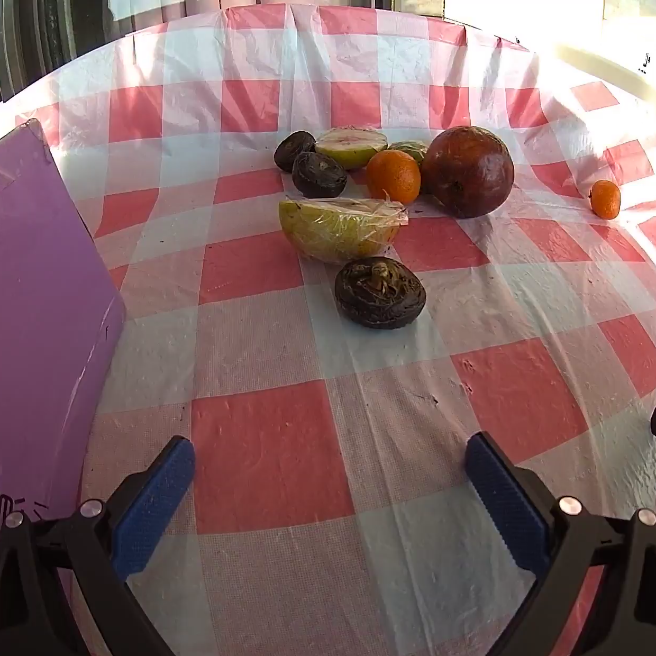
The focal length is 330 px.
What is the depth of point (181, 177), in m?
0.25
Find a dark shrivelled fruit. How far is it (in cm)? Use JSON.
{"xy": [377, 292], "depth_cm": 13.6}
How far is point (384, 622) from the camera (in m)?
0.08
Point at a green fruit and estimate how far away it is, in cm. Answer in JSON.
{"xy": [351, 146], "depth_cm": 22.2}
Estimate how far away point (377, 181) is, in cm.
19.1
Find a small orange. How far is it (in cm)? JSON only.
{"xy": [392, 170], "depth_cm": 18.4}
